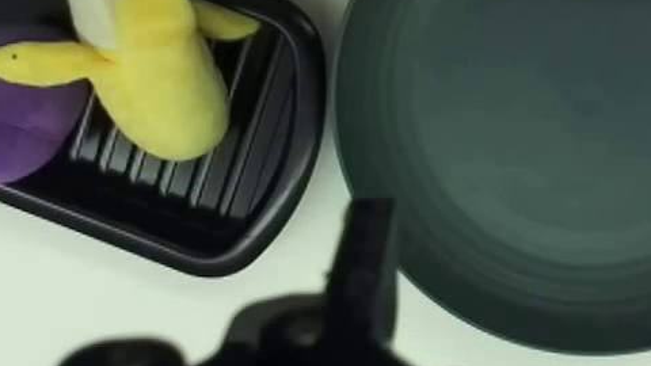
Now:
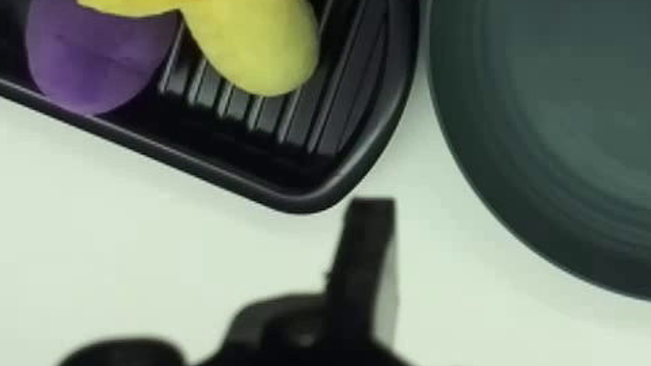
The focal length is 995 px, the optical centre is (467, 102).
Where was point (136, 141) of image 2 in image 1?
[46, 209]
